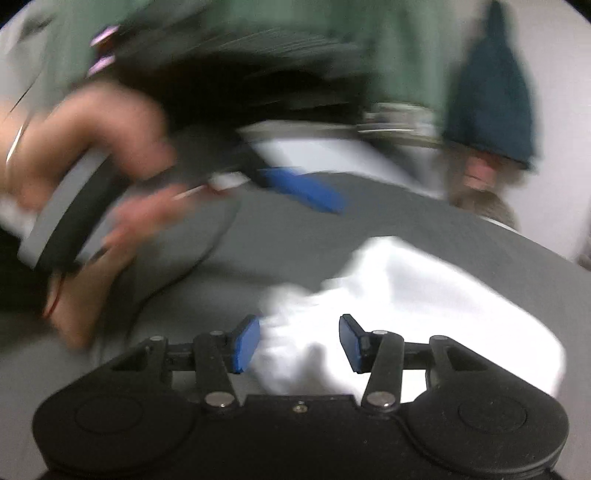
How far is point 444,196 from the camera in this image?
1.517m

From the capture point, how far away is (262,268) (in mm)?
322

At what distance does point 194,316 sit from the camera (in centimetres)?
24.0

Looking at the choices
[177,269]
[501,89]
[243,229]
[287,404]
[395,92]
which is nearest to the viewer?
[287,404]

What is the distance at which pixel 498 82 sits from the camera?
32.83 inches

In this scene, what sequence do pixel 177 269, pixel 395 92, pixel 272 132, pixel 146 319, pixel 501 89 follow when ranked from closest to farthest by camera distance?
pixel 146 319 < pixel 177 269 < pixel 272 132 < pixel 501 89 < pixel 395 92

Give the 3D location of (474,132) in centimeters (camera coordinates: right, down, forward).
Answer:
(80.9, -58.5, 100.7)

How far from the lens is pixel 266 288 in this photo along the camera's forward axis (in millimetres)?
288

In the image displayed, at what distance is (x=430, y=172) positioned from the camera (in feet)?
4.483

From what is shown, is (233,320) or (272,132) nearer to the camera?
(233,320)

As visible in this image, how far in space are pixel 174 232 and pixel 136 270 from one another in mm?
109

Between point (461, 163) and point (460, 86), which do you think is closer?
point (460, 86)

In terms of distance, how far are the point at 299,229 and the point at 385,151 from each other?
75.9 centimetres

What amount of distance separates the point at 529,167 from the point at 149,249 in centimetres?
166.1

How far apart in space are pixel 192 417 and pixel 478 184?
4.902 feet

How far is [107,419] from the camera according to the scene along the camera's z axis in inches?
1.60

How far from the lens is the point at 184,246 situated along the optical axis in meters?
0.352

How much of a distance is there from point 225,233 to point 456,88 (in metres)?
1.281

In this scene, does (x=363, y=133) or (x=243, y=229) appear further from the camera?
(x=363, y=133)

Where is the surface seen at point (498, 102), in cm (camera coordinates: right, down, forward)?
(90.9, -71.2, 87.5)

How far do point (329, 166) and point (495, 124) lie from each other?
0.882m

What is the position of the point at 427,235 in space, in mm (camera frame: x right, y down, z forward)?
(226, -40, 457)

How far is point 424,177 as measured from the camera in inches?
52.26
